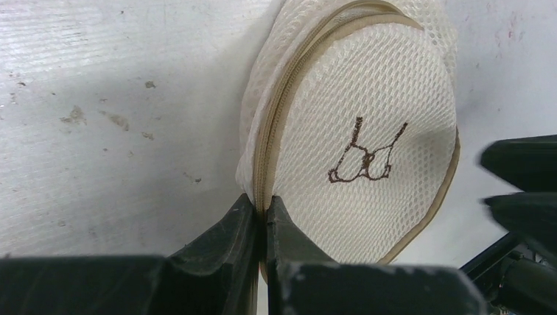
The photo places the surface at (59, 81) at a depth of 12.2 centimetres.
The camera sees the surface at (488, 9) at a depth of 26.2 centimetres.
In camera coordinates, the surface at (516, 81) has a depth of 30.8 centimetres.
